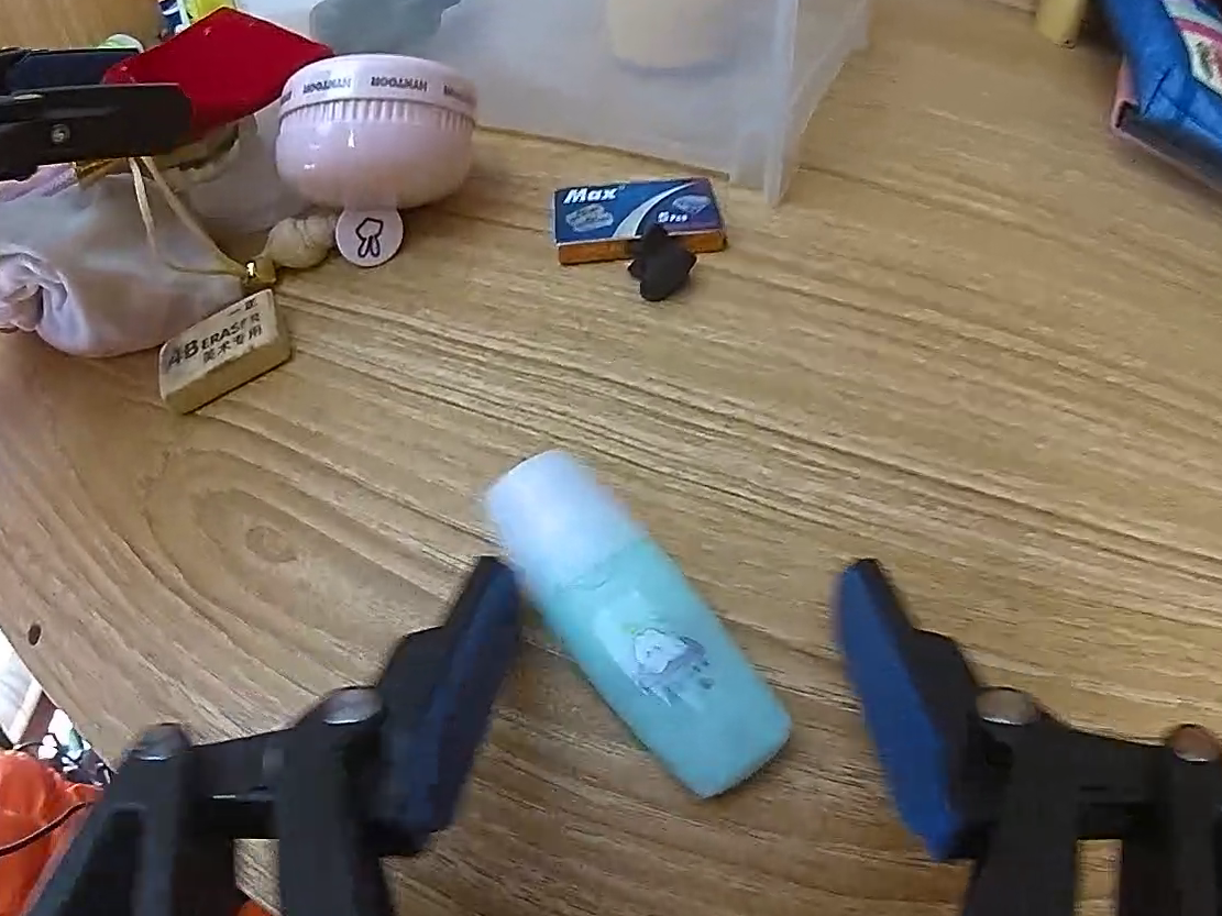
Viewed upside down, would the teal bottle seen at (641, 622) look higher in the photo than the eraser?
Yes.

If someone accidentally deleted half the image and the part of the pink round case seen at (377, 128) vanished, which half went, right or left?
Left.

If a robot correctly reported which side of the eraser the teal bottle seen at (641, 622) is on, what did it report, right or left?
Right.

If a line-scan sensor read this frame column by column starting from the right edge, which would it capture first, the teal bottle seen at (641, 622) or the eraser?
The teal bottle.

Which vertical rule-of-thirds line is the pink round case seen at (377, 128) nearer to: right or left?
Left.

